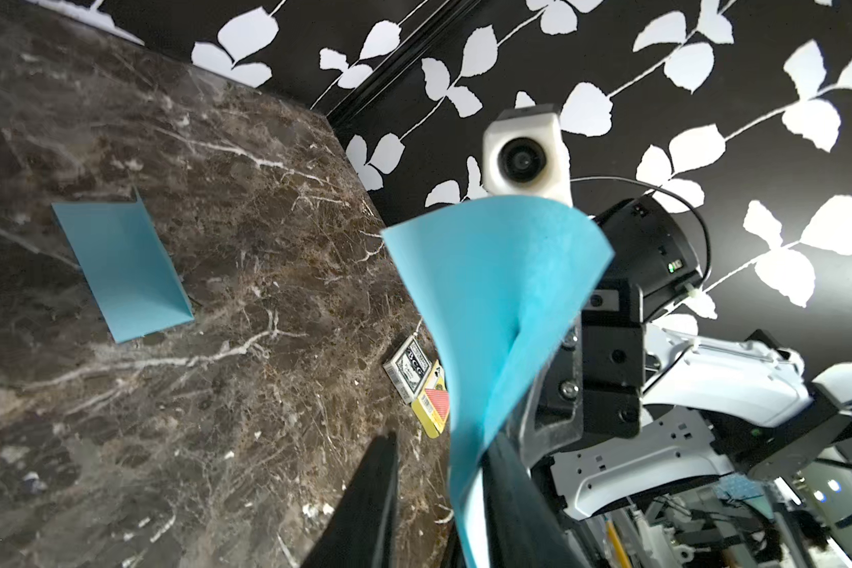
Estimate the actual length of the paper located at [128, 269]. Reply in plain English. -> It's 0.119 m long.
